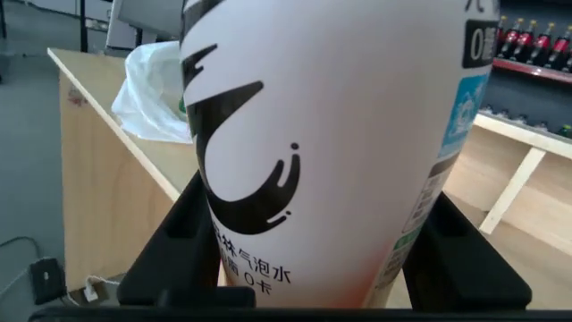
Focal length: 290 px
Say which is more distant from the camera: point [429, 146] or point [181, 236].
Between point [429, 146] and point [181, 236], the object deeper in the scene is point [181, 236].
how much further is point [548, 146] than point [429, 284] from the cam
The difference in camera distance, point [548, 146] minus point [429, 284], is 32.3 cm.
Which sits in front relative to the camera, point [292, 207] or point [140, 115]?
The nearer to the camera, of point [292, 207] and point [140, 115], is point [292, 207].
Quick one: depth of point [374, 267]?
Point [374, 267] appears at a camera distance of 7.1 cm.
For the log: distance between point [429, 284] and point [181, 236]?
The direct distance between point [429, 284] and point [181, 236] works out to 6.7 cm.
